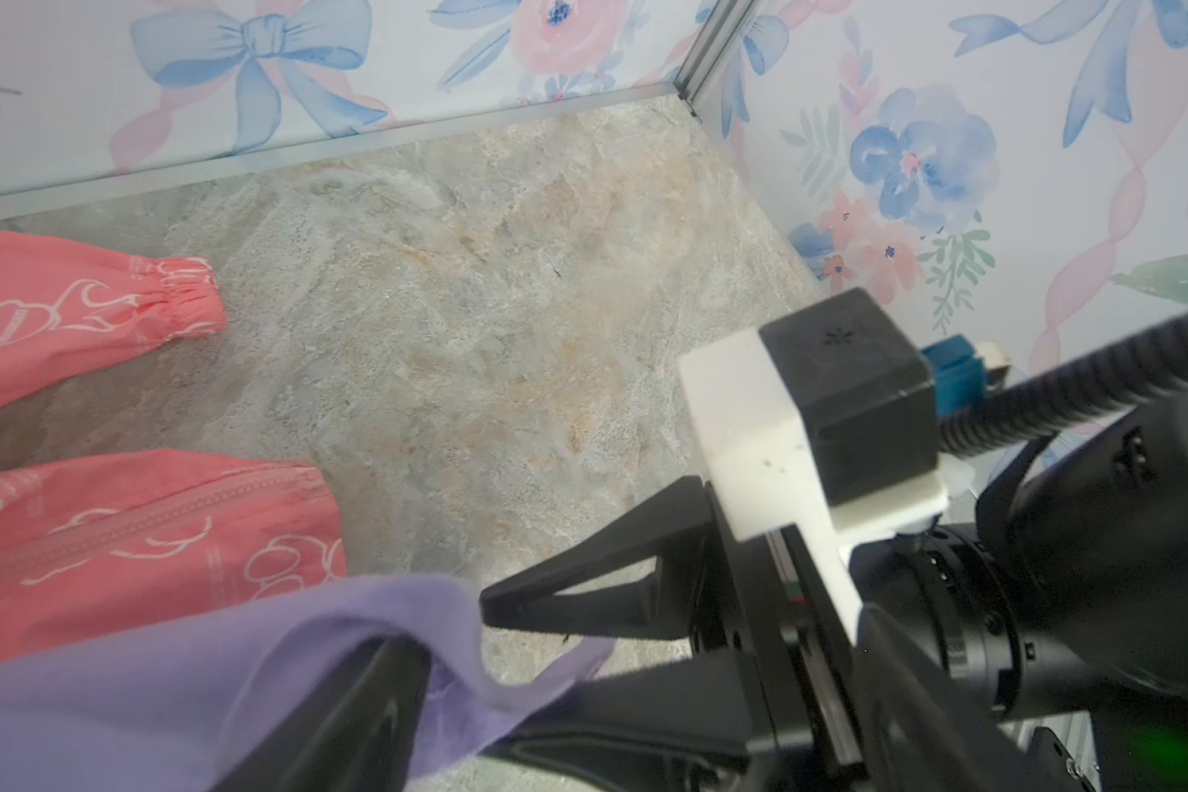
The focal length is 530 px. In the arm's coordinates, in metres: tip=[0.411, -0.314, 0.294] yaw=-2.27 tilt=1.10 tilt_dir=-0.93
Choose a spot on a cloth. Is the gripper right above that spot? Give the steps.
Cloth: pixel (17, 312)
Where the gripper would land: (429, 687)
Offset right in the image ≈ -0.228 m
Offset up in the image ≈ 0.142 m
Image right, in the arm's axes = (cos(yaw), sin(yaw)) = (cos(-2.27), sin(-2.27)) = (-0.644, -0.765)
Image up, in the arm's axes = (-sin(yaw), cos(yaw)) = (0.765, -0.644)
Move = offset right * image right + offset up * image up = -0.228 * (-0.644, -0.765) + 0.142 * (0.765, -0.644) = (0.255, 0.083) m
New position = tip + move = (0.411, -0.314) + (0.255, 0.083) = (0.666, -0.231) m
Distance to move = sqrt(0.255^2 + 0.083^2) = 0.268 m
Lined up (within 0.02 m)? 0.268 >= 0.02, so no
